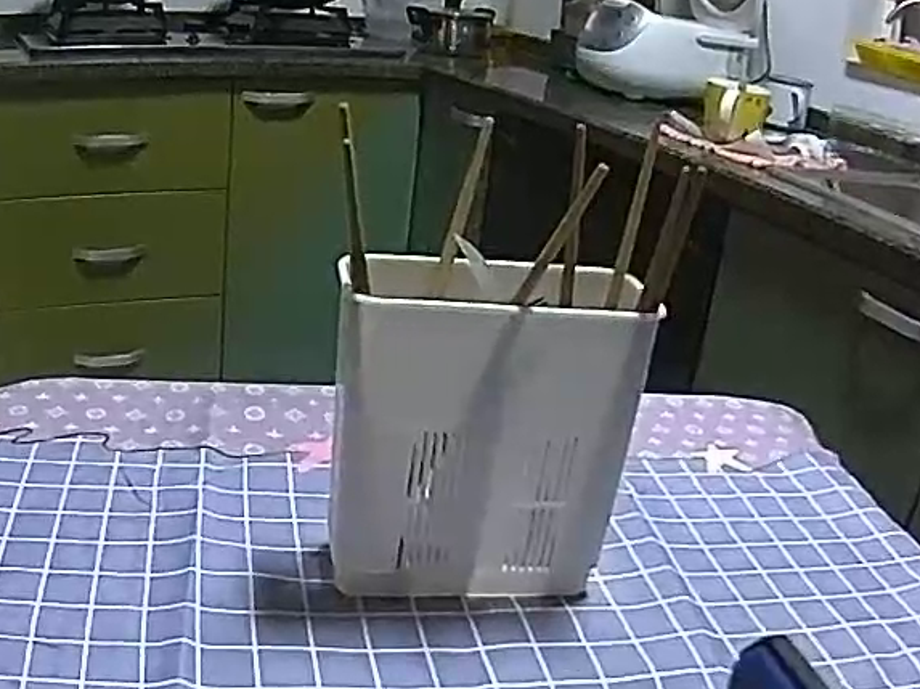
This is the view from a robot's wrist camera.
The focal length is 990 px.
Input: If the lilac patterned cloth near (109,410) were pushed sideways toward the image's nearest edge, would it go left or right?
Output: Left.
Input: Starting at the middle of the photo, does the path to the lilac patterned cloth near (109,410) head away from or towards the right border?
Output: Away from.
